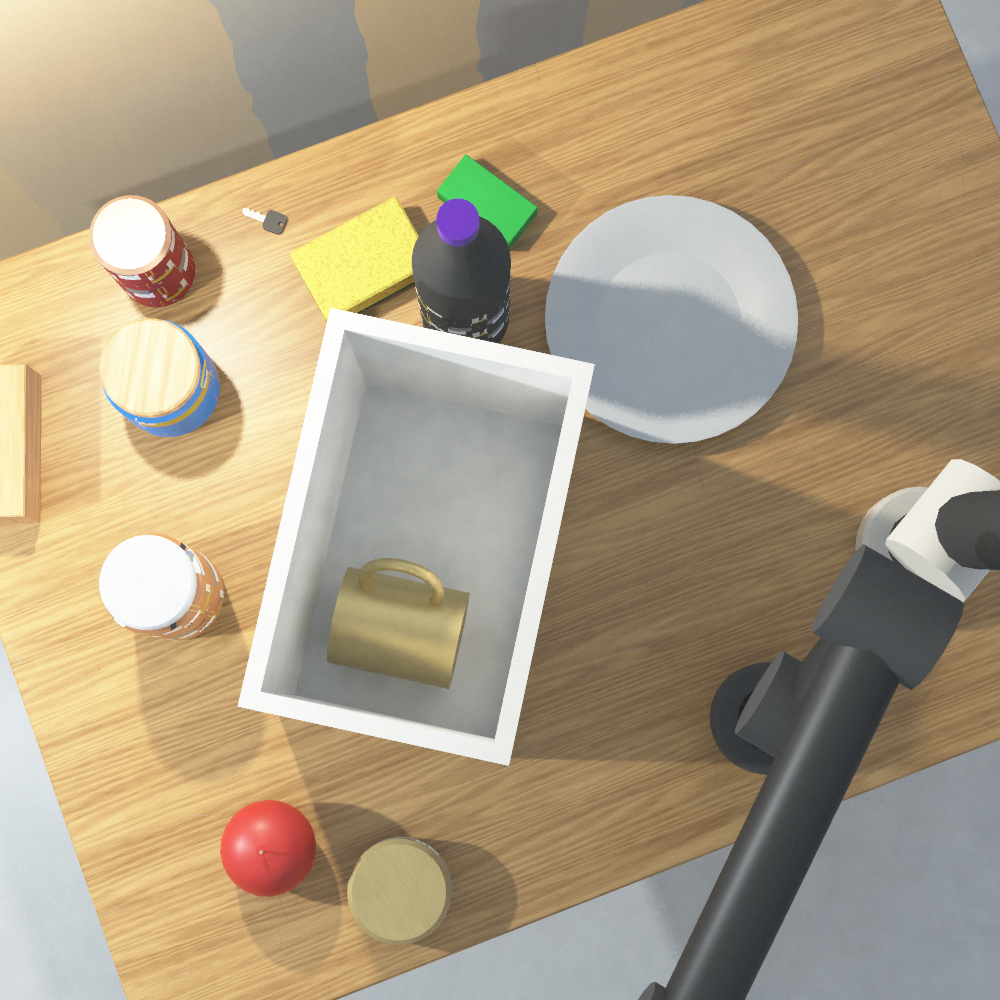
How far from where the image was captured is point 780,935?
2.084 m

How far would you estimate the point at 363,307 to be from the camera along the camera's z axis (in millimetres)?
1520

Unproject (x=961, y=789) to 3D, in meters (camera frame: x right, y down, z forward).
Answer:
(0.550, 0.345, 2.105)

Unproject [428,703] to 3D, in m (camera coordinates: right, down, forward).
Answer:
(-0.060, 0.172, 1.489)

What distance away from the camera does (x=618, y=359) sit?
1.524 m

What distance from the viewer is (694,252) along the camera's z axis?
1534mm

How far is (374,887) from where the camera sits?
1439mm

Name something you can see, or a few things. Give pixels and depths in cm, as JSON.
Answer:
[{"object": "jar", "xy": [159, 377], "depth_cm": 142.6}]

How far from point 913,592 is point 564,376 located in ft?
0.988

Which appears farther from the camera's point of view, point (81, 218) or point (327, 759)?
point (81, 218)

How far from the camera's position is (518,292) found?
1.535 m

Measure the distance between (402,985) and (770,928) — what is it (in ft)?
3.091

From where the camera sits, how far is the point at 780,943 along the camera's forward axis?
6.834 feet

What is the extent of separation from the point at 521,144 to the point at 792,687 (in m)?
0.564

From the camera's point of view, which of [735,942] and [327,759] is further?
[327,759]

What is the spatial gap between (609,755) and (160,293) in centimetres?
54.2

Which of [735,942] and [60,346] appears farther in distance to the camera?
[60,346]

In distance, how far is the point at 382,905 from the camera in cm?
143.8
